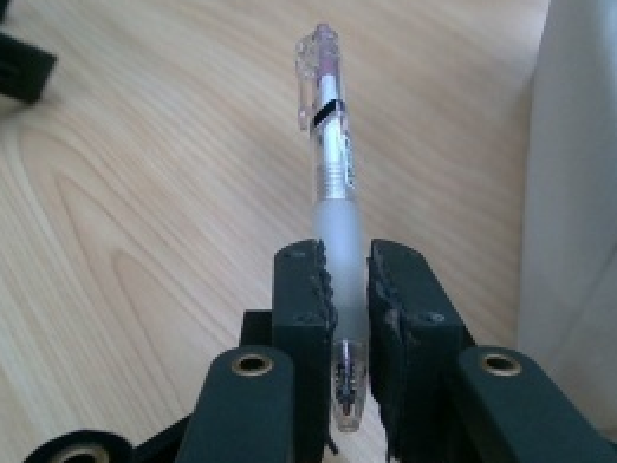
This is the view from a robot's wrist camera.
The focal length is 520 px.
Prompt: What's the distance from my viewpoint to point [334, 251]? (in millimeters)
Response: Close to 105 mm.

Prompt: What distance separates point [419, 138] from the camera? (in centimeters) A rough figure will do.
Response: It's 22 cm away.

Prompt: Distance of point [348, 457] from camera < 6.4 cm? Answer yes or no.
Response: No.

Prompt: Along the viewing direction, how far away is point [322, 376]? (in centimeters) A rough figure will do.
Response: Looks like 8 cm.

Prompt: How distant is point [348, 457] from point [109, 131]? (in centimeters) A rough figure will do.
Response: approx 17 cm

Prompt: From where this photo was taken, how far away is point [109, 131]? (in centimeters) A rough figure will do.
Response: It's 22 cm away.

